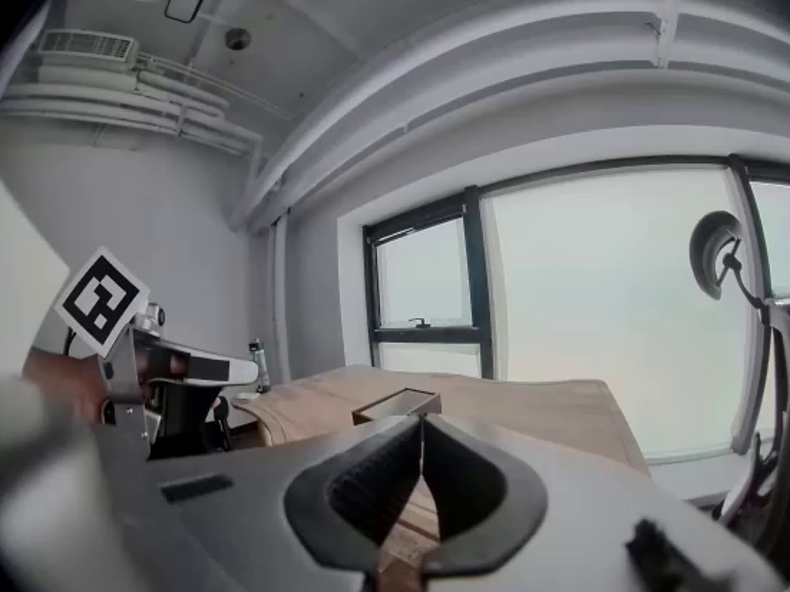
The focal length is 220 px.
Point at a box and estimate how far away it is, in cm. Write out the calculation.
Location: (396, 404)
Endpoints: (354, 410), (441, 398)
Apparent size = √((441 − 354)² + (410 − 398)²) = 88 px
Real size ≈ 22.6 cm
Depth = focal length × real size / apparent size = 220 × 22.6 / 88 = 56.5 cm
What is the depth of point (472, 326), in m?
1.260
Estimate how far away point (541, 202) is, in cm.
109.3
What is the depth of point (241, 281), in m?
1.825
